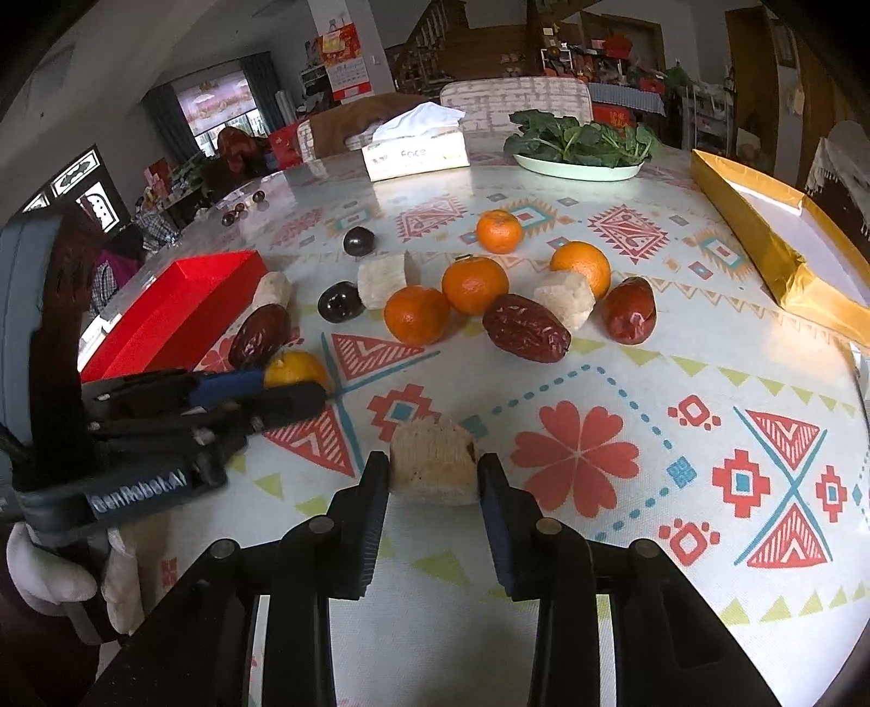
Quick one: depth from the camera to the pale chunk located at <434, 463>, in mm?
It's about 107 millimetres away.
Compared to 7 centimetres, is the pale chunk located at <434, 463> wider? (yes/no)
No.
